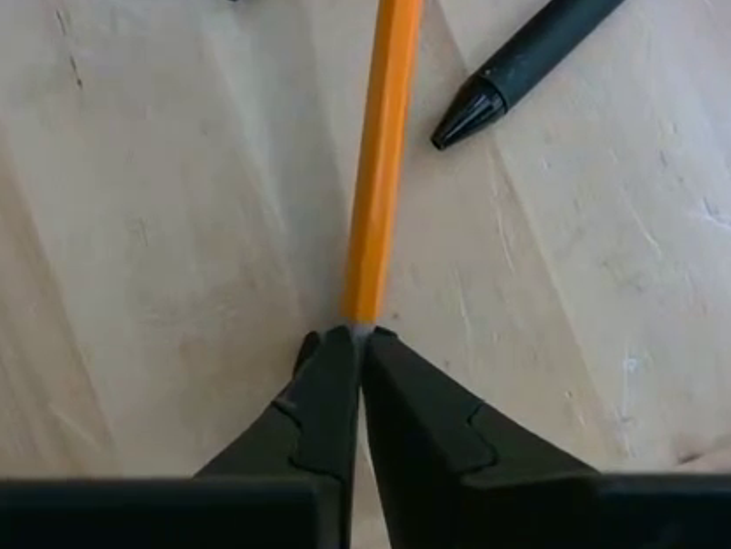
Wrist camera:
| closer: the spot at (32, 150) or the spot at (445, 458) | spot at (445, 458) |
| lens-to-spot at (151, 120) distance (centimeters) | 9.9 |
| camera depth of the spot at (28, 41) (centimeters) | 9.6 |
| the spot at (642, 234) depth (centimeters) | 10.9 |
| camera-to-spot at (134, 190) distance (centimeters) | 9.8 |
| the spot at (65, 303) depth (centimeters) | 9.6 |
